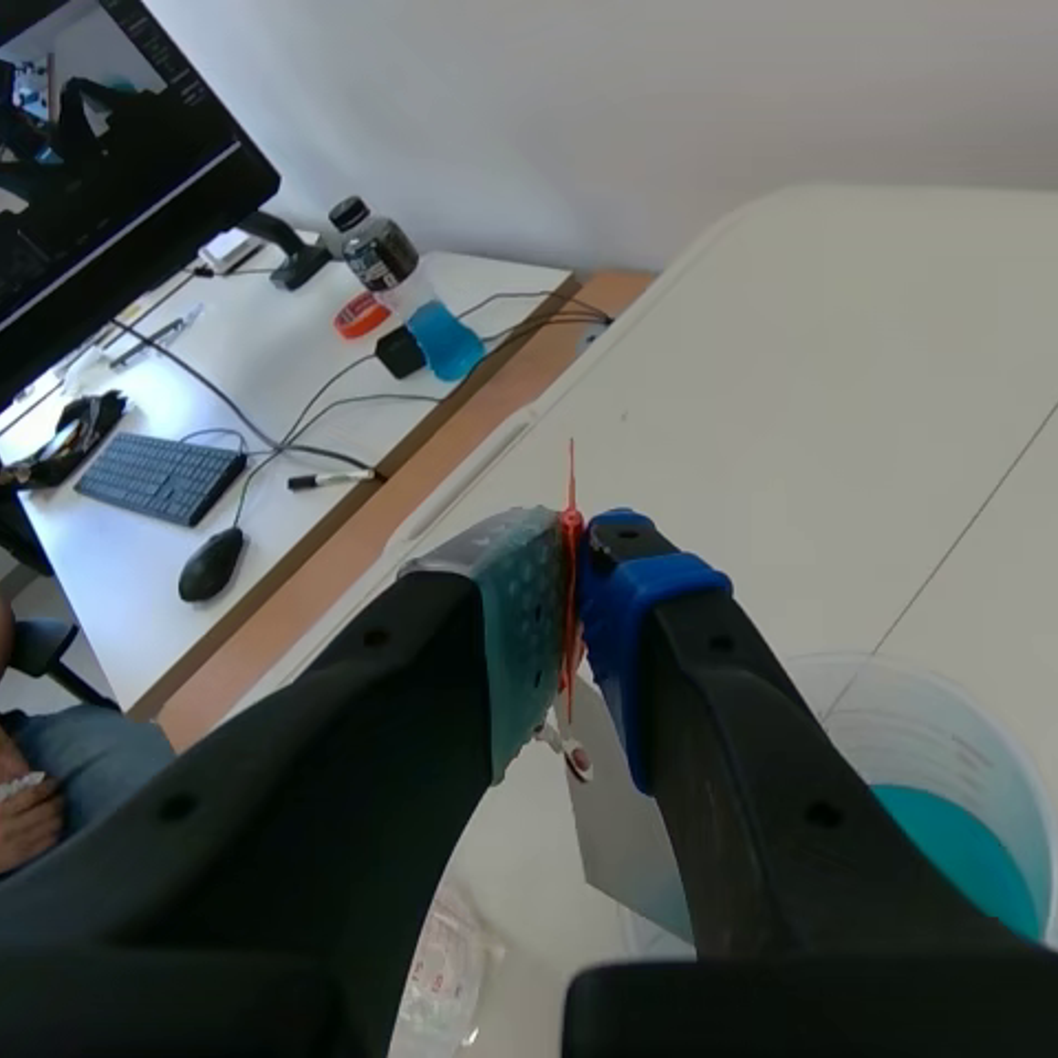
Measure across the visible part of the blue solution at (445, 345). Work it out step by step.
Real span ≈ 8.5 cm
Edges: (415, 315), (469, 369)
Span in the image = sqrt((469 - 415)^2 + (369 - 315)^2) = 76 px
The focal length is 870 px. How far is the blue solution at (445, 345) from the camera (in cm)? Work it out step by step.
Distance from the camera = focal length * real span / span in the image = 870 * 8.5 / 76 = 97.3 cm
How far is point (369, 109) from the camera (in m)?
1.143
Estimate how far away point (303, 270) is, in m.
1.464
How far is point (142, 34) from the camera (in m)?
1.109
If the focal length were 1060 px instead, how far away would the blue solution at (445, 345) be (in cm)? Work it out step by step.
Distance from the camera = focal length * real span / span in the image = 1060 * 8.5 / 76 = 118.6 cm
